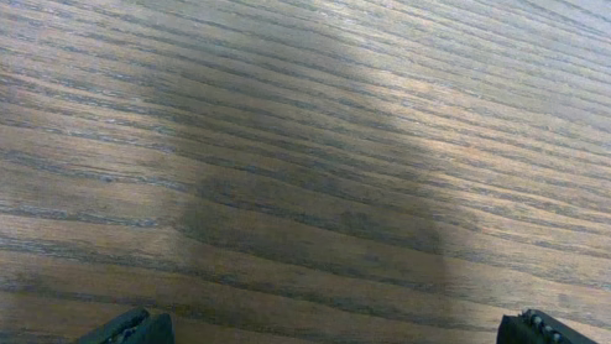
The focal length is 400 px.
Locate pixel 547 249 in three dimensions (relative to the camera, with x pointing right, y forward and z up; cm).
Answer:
(9.0, 14.1, -2.9)

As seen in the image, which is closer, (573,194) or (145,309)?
(145,309)

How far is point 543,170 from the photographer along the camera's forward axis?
0.154 metres

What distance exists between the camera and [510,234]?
0.139 meters

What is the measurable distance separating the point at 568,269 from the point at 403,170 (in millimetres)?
73

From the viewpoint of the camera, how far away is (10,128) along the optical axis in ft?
0.372

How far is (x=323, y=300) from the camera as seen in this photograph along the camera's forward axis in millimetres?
115

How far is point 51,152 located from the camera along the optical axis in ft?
0.372

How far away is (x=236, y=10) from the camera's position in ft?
0.478

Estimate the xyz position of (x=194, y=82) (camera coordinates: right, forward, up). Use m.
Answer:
(-0.035, 0.132, 0.028)

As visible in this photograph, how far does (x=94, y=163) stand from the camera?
0.115m

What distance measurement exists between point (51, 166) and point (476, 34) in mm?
166

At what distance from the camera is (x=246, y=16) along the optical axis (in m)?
0.146

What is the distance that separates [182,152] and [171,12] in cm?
5.1

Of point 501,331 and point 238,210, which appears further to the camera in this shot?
point 238,210

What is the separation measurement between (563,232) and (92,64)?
0.566 feet

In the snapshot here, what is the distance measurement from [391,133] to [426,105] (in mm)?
21

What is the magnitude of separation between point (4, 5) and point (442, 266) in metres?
0.155

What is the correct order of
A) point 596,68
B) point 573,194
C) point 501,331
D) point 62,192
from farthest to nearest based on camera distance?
point 596,68, point 573,194, point 62,192, point 501,331

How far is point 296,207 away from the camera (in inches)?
4.88

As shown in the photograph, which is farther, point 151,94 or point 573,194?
point 573,194

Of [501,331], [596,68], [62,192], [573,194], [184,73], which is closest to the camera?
[501,331]

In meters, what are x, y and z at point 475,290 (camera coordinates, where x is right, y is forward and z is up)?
(0.057, 0.128, -0.039)
